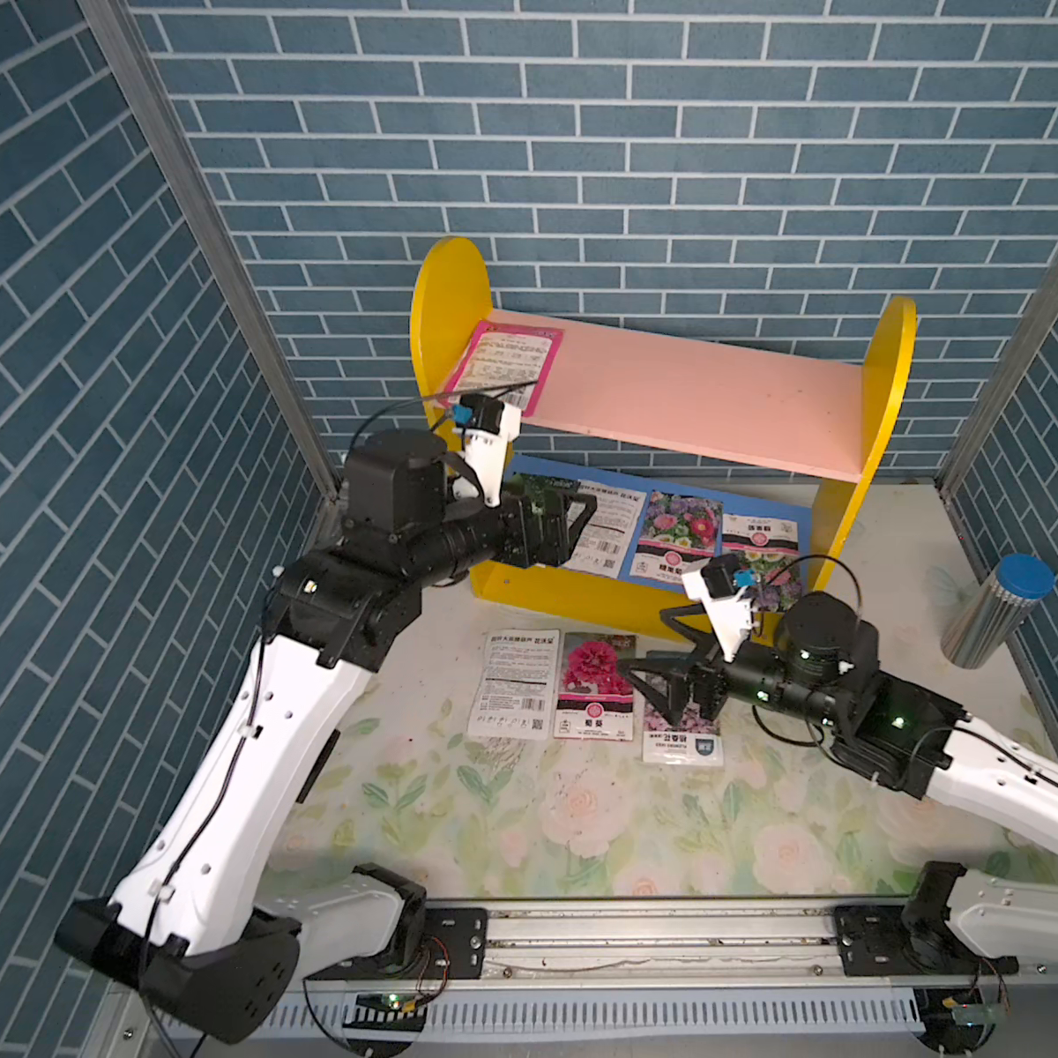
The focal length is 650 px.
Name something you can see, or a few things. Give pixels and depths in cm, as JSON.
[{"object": "silver canister blue lid", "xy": [983, 631], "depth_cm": 92.1}]
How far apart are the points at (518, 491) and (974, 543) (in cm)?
93.9
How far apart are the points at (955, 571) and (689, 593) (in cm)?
75.2
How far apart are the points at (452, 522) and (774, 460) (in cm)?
35.5
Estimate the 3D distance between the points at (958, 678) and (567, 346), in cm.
76.1
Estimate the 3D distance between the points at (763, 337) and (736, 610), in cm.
60.0
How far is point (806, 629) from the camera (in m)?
0.522
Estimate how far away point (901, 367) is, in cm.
61.7
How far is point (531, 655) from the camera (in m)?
0.999
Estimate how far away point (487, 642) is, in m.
1.014
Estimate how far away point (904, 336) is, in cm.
62.2
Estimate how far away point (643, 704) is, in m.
0.945
